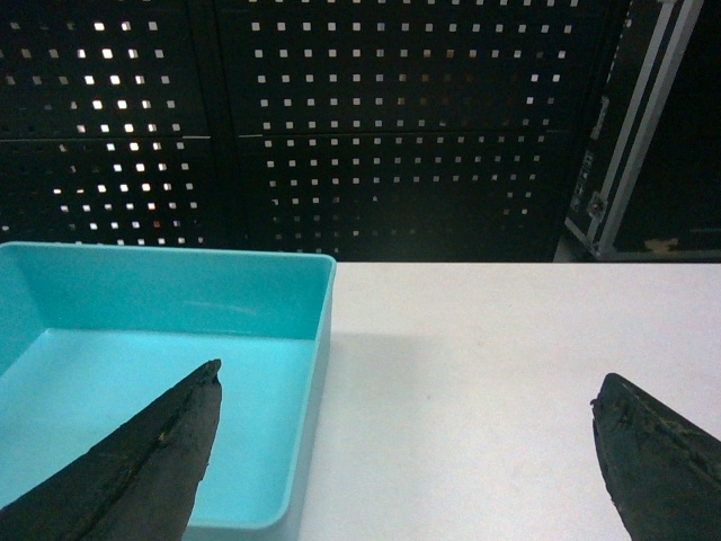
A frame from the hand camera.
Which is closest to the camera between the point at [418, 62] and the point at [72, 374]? The point at [72, 374]
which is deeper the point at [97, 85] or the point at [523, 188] The point at [523, 188]
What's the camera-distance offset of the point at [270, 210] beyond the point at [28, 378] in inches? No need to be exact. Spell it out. Sixteen inches
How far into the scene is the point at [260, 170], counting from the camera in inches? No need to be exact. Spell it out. Thirty-one inches
